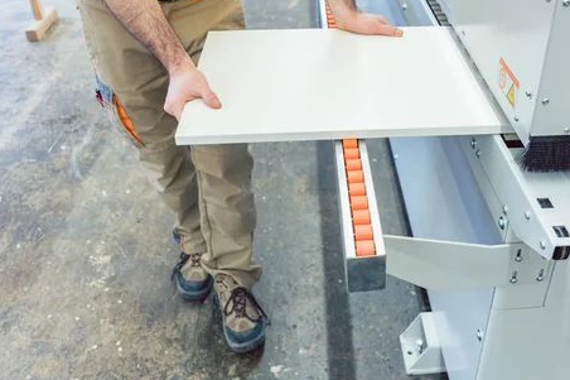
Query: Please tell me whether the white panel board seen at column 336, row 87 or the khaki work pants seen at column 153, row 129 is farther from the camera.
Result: The khaki work pants.
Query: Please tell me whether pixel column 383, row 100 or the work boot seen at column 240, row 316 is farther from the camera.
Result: The work boot seen at column 240, row 316.
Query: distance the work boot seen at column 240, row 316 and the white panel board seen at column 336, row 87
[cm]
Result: 79.3 cm.
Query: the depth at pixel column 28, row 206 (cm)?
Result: 261.7 cm.
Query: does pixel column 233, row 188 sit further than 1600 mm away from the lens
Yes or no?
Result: Yes.
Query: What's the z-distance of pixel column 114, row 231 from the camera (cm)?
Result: 252.0 cm.
